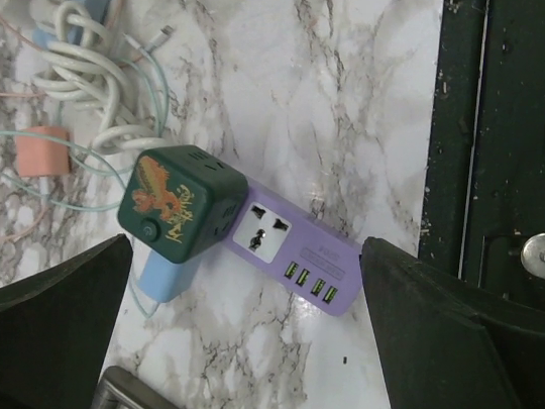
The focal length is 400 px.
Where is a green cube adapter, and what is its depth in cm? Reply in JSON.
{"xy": [184, 199], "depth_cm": 22.9}
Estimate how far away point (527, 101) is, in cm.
26.0
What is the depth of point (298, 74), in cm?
30.2
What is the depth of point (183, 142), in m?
0.332
